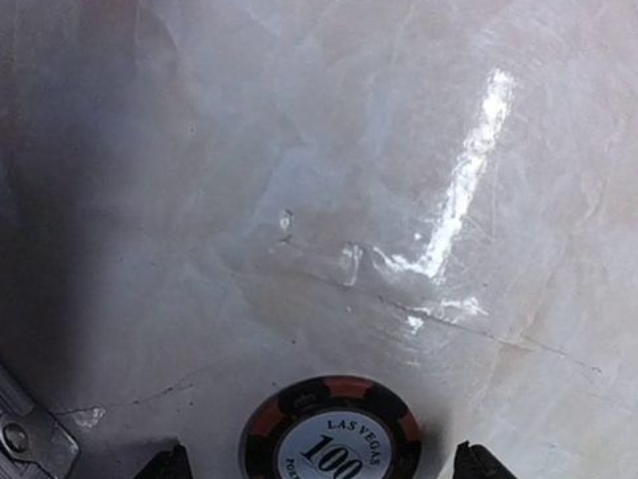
How far away from the viewer does the spot at pixel (172, 112) sit?
[A] 23.6 cm
[B] 8.6 cm
[C] 39.1 cm
[D] 14.2 cm
B

Does the gap between the lens and the spot at pixel (376, 265) exceed 20 cm?
[A] Yes
[B] No
B

In this picture, how far from the camera is the spot at pixel (265, 366)?
[A] 9.5 cm
[B] 15.6 cm
A

Along the viewing direction, how far away is the spot at pixel (537, 321)?
[A] 27.0 cm
[B] 16.5 cm
[C] 6.2 cm
[D] 10.1 cm
D

